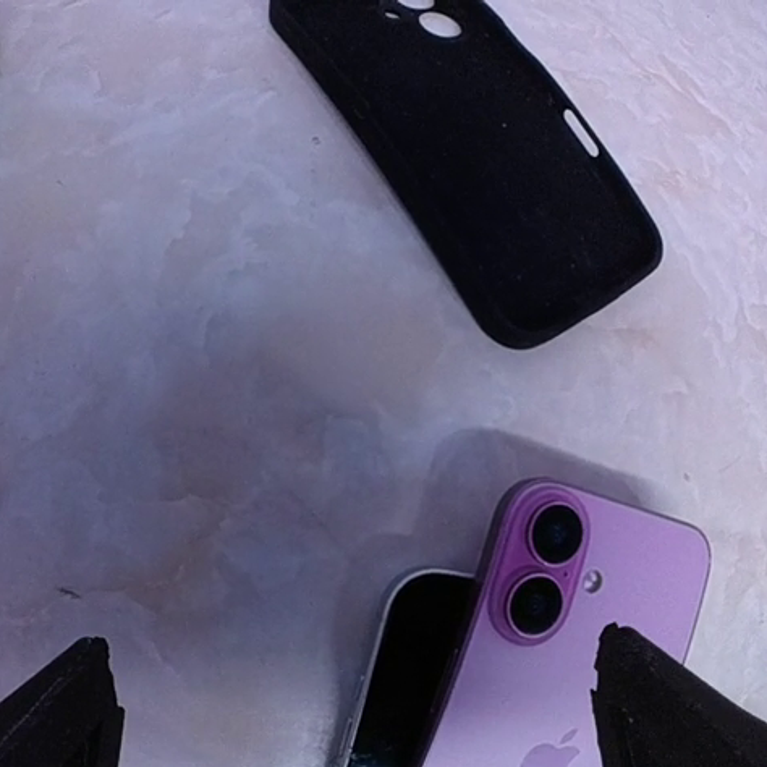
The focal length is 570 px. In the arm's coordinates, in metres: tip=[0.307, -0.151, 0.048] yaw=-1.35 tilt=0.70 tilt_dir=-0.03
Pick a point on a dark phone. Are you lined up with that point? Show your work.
Dark phone: at (419, 670)
Going straight down, the gripper lands at: (320, 629)
Offset right in the picture ≈ 0.022 m
Offset up in the picture ≈ -0.010 m
Picture right, in the arm's axes = (cos(yaw), sin(yaw)) = (cos(-1.35), sin(-1.35)) = (0.219, -0.976)
Picture up, in the arm's axes = (-sin(yaw), cos(yaw)) = (0.976, 0.219)
Move = offset right × picture right + offset up × picture up = 0.022 × (0.219, -0.976) + (-0.010) × (0.976, 0.219) = (-0.005, -0.024) m
Goal = tip + move = (0.307, -0.151) + (-0.005, -0.024) = (0.302, -0.175) m
Distance to move = √((-0.005)² + (-0.024)²) = 0.025 m
Lined up (within 0.02 m)? 0.025 ≥ 0.02, so no
